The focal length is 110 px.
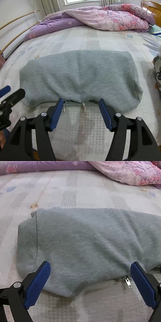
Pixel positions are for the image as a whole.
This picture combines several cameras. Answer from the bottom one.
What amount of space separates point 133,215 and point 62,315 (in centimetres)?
29.2

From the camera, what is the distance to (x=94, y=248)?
0.211 metres

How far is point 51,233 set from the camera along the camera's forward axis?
8.69 inches

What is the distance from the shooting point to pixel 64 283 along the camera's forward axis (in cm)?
19.0

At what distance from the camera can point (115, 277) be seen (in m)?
0.206

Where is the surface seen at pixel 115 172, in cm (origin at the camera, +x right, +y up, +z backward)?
(21.9, 44.2, -58.1)

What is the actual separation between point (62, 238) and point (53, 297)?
0.121 metres

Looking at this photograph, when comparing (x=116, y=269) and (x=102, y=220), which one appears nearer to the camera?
(x=116, y=269)

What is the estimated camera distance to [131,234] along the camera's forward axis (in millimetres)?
240

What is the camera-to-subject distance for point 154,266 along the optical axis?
8.61 inches

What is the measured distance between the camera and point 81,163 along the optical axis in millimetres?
640

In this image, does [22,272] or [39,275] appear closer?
[39,275]

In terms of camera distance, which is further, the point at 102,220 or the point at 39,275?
the point at 102,220

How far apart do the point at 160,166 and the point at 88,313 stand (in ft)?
3.586

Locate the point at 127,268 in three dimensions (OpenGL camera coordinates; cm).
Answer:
(9.2, -5.6, -20.5)

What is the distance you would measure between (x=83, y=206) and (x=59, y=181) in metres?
0.272

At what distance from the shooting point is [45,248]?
213mm

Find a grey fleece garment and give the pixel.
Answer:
[94, 242]
